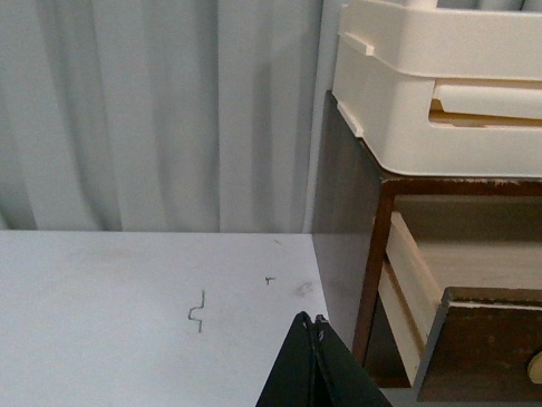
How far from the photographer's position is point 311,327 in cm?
9.0

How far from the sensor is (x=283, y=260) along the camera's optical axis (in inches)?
24.08

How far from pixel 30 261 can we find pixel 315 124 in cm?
42.6

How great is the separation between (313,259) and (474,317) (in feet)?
1.277

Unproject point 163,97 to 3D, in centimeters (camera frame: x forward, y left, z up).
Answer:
(58.1, 14.0, 13.7)

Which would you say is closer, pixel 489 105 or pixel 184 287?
pixel 489 105

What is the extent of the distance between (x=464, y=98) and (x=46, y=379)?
17.47 inches

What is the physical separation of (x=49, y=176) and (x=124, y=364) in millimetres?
320

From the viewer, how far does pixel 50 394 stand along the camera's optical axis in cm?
40.5

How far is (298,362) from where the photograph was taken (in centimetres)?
7.9

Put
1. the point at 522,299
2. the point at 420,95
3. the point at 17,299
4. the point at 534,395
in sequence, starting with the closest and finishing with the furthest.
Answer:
the point at 522,299
the point at 534,395
the point at 420,95
the point at 17,299

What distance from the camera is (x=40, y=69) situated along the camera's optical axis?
553mm

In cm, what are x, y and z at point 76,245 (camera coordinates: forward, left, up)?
(62.3, 27.7, -6.0)

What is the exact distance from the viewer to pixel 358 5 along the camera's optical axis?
43.7 cm

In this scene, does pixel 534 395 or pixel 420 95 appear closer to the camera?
pixel 534 395

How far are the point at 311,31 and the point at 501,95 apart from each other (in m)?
0.293

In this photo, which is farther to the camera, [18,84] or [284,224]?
[284,224]

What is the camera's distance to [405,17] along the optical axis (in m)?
0.305

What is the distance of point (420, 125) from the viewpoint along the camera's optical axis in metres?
0.320

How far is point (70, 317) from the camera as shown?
1.636ft

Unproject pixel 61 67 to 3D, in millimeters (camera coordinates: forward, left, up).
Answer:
(560, 264, 171)

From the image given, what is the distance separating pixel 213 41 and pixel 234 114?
0.093 meters

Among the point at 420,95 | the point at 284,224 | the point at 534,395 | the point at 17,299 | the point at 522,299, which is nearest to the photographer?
the point at 522,299
